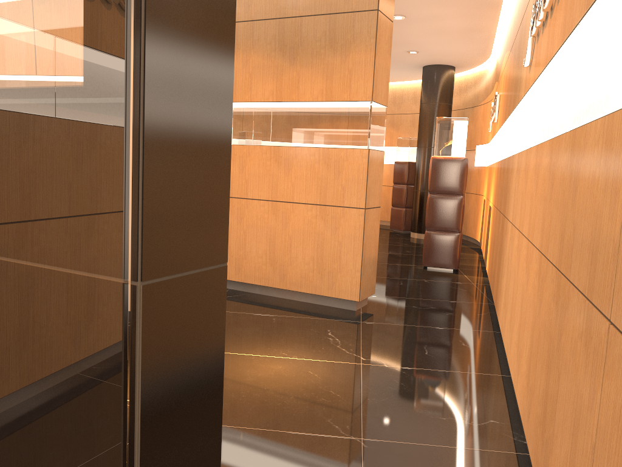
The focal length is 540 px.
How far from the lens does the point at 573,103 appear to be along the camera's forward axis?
6.56 feet

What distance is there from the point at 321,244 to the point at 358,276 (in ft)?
1.50

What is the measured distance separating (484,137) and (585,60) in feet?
27.4

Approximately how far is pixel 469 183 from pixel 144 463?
985 centimetres

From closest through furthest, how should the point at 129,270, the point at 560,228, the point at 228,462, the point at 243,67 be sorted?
1. the point at 129,270
2. the point at 560,228
3. the point at 228,462
4. the point at 243,67

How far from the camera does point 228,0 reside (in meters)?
1.64

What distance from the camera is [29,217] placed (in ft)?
3.54

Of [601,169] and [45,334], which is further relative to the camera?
[601,169]

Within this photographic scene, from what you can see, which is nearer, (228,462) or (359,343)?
(228,462)

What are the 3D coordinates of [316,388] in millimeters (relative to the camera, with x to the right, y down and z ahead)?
(30, 895, 3107)

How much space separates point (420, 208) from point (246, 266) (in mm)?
5943

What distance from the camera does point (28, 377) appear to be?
1.11m

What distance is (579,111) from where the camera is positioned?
188 centimetres

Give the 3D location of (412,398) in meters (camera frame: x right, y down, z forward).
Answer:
(0.57, 0.93, 3.04)

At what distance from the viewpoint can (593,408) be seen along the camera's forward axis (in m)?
1.36

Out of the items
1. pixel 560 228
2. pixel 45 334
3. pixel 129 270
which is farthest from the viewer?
pixel 560 228

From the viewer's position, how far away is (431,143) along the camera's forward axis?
1029 centimetres

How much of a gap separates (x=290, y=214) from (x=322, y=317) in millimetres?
1023

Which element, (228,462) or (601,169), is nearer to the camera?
(601,169)

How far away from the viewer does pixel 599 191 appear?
4.90ft

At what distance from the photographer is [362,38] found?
15.0 ft

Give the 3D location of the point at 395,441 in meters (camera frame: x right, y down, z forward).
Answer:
(0.40, 0.98, 2.55)

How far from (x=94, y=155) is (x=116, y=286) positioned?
34cm
